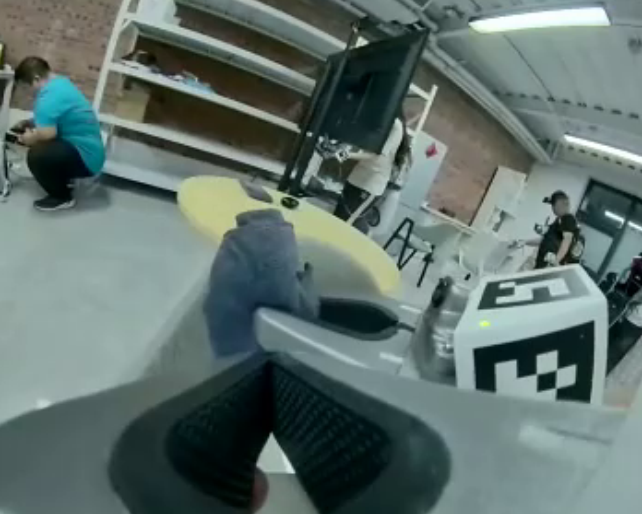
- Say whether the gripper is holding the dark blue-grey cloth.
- No, the cloth is beyond the gripper's fingers and isn't held by them.
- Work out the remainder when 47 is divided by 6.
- The remainder is 5.
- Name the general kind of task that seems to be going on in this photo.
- tabletop object handling
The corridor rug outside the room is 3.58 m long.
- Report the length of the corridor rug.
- The corridor rug is 3.58 m long.
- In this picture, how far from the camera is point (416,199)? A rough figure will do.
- Roughly 3.2 m
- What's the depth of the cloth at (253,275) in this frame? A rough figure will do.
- Roughly 0.2 m
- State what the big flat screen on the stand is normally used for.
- showing images or video
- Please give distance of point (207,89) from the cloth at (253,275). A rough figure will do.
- Roughly 2.4 m
